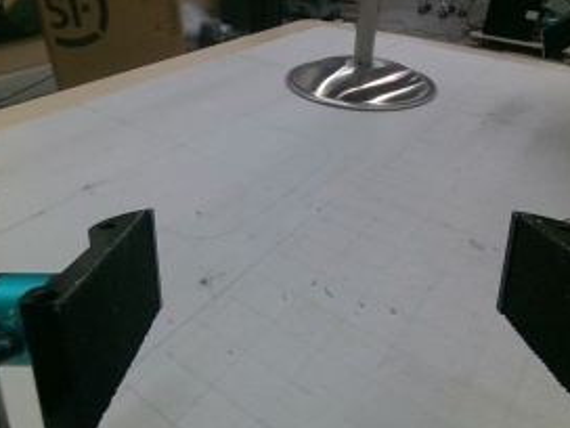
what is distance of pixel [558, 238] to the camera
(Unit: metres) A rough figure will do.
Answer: 0.09
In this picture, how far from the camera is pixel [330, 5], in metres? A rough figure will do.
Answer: 3.56
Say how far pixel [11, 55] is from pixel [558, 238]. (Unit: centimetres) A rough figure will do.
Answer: 281
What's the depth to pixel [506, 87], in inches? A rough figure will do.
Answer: 18
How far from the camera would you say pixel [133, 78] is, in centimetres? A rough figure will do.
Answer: 46
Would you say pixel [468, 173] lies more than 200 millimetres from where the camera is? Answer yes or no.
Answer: Yes.
